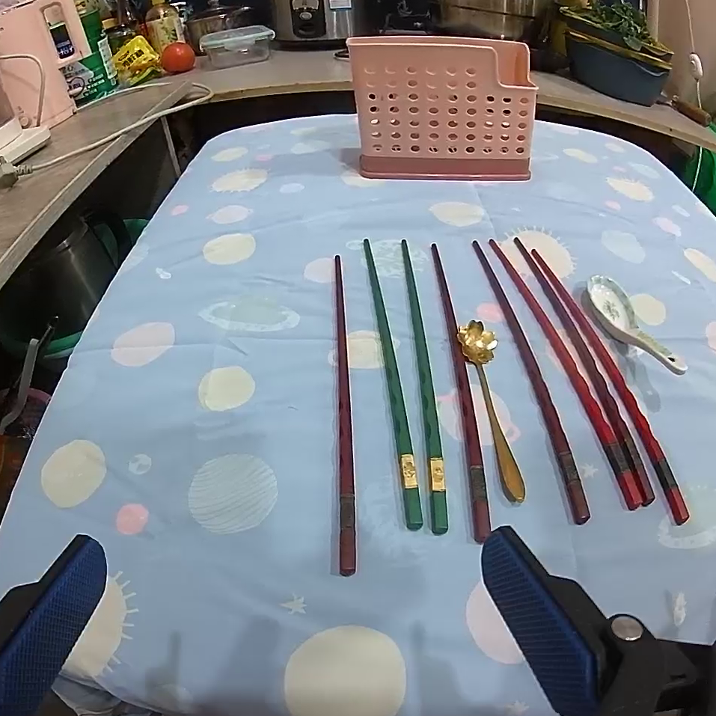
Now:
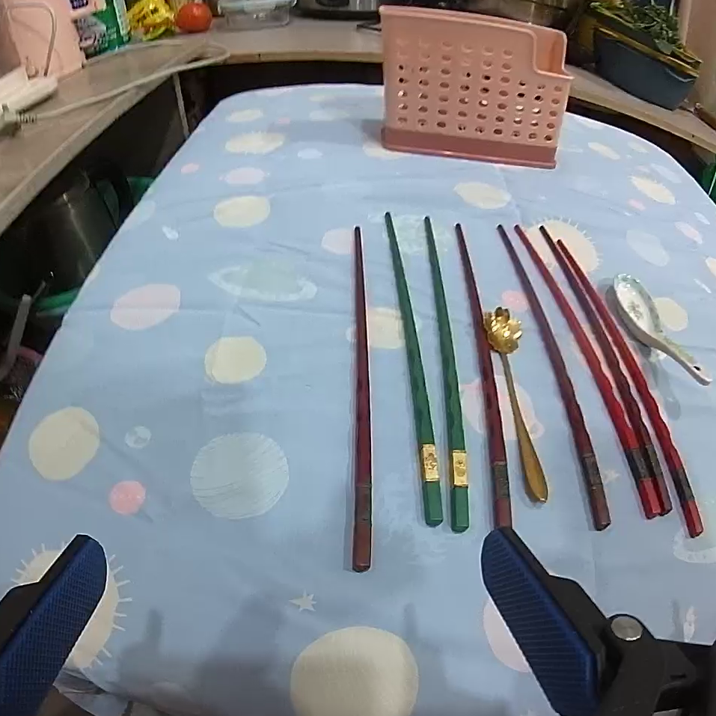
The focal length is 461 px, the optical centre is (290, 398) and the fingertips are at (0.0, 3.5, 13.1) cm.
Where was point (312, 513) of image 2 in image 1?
[300, 524]
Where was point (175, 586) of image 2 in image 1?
[178, 597]
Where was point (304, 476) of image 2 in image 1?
[291, 490]
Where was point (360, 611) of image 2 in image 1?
[347, 612]
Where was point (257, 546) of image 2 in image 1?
[250, 557]
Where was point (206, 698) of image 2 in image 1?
[207, 699]
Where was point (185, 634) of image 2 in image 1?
[190, 643]
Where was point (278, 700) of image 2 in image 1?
[274, 698]
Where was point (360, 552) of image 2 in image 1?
[346, 557]
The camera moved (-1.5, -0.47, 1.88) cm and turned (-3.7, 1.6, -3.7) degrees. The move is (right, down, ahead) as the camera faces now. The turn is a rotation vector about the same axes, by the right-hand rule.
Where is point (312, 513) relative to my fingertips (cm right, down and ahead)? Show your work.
In image 1: (300, 524)
Lens distortion: small
With the camera's turn undone = (300, 524) rotated by (3.7, -1.6, 3.7) degrees = (280, 493)
Disparity in x = 280 - 312 = -32 px
Pixels from centre = 280 - 290 = -10 px
Depth = (focal length × move right - pixels from centre × move ahead) / disparity = (461 × (-1.5) - (-10) × 1.88) / (-32) = (-691.5 - (-18.8)) / (-32) = -672.7 / (-32) = 21.0 cm
Right of the camera ≈ 1.0 cm
Down from the camera ≈ 5.4 cm
From the fingertips = (right, down, depth) - fingertips = (1.0, 5.4, 21.0) - (0.0, 3.5, 13.1) = (1.0, 1.9, 7.9) cm
Would the fingertips close on that exact spot? no
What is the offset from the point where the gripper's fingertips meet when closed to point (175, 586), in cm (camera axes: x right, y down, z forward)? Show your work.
In image 1: (178, 597)
Lens distortion: too large to triangulate
Depth ≈ 18.8 cm
Right of the camera ≈ -5.1 cm
Down from the camera ≈ 8.3 cm
From the fingertips = (right, down, depth) - fingertips = (-5.1, 8.3, 18.8) - (0.0, 3.5, 13.1) = (-5.1, 4.8, 5.7) cm
Would the fingertips close on that exact spot? no
